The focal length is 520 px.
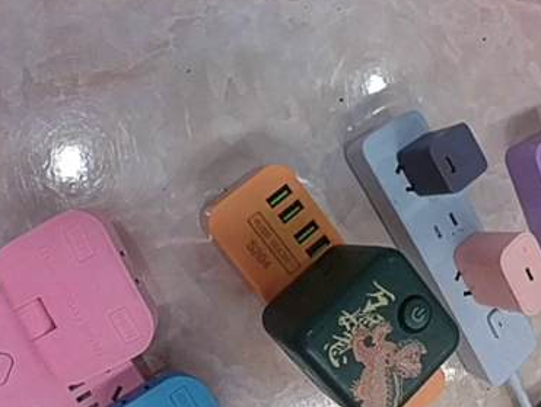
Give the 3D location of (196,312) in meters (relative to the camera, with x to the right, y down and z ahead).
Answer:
(-0.039, 0.057, 0.264)

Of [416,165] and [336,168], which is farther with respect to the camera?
[336,168]

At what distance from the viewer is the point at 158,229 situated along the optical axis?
0.855 feet

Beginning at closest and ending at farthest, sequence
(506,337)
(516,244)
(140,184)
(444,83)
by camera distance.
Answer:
1. (516,244)
2. (140,184)
3. (506,337)
4. (444,83)

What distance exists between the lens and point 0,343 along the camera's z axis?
0.20m

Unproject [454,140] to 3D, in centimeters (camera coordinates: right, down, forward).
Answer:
(8.9, -3.0, 23.7)

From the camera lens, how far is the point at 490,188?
1.029 feet

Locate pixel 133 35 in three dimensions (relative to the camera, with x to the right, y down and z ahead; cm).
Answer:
(-7.5, -8.8, 25.9)

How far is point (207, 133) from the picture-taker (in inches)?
10.56

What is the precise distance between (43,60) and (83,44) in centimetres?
2.3

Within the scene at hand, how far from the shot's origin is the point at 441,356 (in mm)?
197

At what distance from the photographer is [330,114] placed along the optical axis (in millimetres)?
286

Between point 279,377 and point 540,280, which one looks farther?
point 279,377

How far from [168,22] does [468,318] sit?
0.771 ft

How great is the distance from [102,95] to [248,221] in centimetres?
10.1

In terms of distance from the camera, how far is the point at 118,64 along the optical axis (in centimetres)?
25.7

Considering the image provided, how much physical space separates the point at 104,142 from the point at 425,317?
6.90 inches

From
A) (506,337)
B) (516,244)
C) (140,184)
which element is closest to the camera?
(516,244)

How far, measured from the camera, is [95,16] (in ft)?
0.83

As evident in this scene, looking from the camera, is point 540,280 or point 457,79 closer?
point 540,280

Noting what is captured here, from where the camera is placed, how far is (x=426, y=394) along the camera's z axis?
26.2 centimetres

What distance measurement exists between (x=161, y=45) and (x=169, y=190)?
0.08m

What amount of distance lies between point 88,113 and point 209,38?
7.6 centimetres
